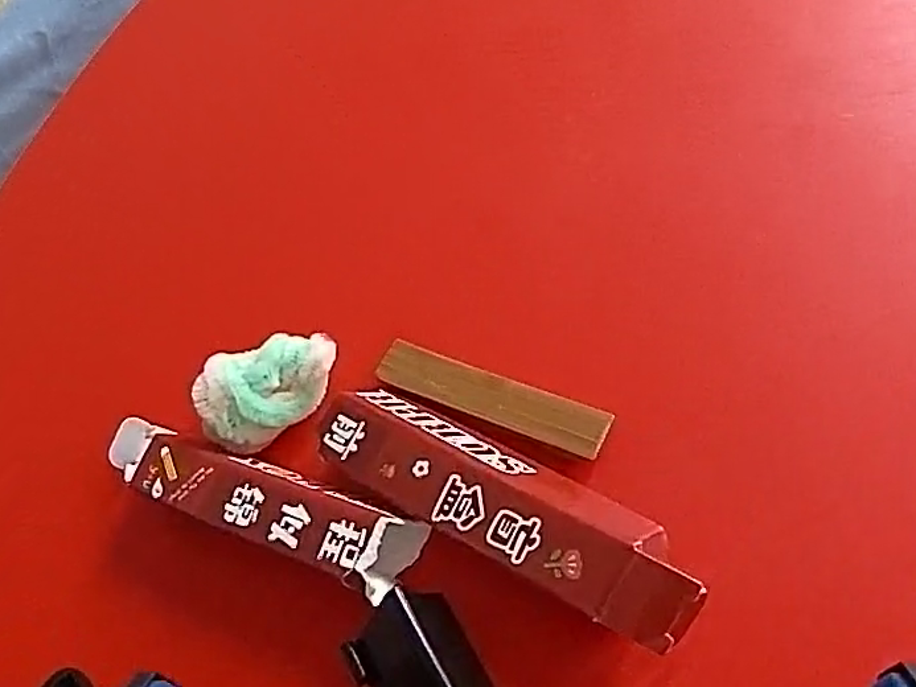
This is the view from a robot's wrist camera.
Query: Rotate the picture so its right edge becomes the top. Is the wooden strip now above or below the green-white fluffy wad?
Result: above
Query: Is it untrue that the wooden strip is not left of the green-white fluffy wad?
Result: no
